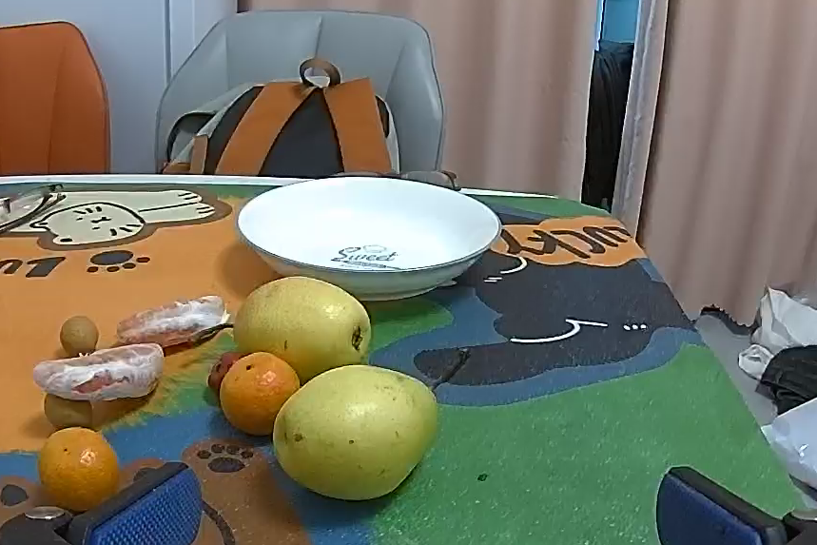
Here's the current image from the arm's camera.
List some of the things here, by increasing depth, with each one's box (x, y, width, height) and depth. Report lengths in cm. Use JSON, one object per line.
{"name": "peeled pomelo segment", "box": [32, 343, 132, 58], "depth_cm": 35.4}
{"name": "peeled pomelo segment", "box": [117, 295, 113, 52], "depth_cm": 41.7}
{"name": "white bowl", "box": [237, 177, 263, 124], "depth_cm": 58.8}
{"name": "orange and black backpack", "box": [163, 58, 236, 120], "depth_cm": 99.4}
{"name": "gray chair", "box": [156, 10, 287, 161], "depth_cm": 109.2}

